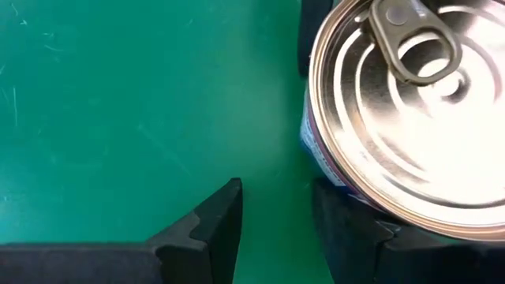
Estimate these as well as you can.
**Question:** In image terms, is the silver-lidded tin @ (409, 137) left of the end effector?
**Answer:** no

